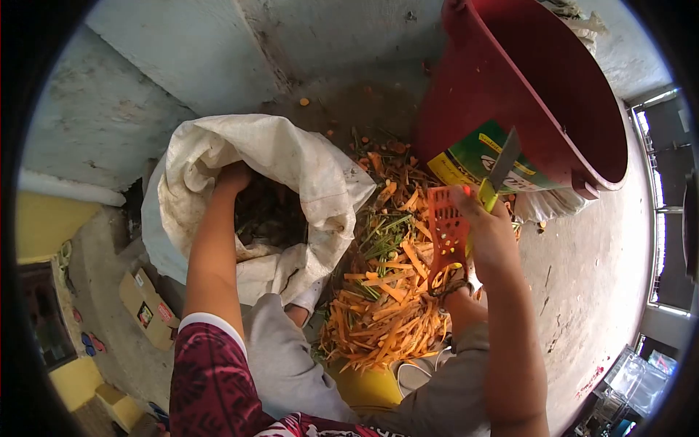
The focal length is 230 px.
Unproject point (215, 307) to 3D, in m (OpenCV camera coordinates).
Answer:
(-0.164, 0.095, 0.207)

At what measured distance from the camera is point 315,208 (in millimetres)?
373

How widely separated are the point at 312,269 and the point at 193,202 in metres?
0.291

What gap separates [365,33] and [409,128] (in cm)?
34.5

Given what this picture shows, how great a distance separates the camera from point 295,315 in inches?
22.55

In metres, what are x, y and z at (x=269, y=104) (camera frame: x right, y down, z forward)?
(-0.303, -0.408, 0.641)

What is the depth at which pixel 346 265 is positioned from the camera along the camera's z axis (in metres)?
0.645

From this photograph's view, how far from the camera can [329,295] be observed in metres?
0.630

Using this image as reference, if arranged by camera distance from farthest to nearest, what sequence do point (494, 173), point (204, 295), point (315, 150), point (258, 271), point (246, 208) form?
1. point (246, 208)
2. point (258, 271)
3. point (494, 173)
4. point (315, 150)
5. point (204, 295)

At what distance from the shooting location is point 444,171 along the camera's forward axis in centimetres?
51.9

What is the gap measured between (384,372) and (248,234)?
535 mm

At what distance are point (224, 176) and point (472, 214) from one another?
0.458 m

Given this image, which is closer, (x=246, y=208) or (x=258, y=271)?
(x=258, y=271)

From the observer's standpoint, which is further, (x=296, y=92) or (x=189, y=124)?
(x=296, y=92)

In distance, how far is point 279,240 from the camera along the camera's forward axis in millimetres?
625

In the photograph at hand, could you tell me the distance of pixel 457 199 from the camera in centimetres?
19.4

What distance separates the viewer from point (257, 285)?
1.461 feet

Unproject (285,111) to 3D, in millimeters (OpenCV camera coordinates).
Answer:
(-246, -380, 659)

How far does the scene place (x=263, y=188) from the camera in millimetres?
545

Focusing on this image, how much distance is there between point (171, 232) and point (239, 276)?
15.5cm

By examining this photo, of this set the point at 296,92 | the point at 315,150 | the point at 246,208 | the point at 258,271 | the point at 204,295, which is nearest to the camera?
the point at 204,295

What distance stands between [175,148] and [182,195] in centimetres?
10.0
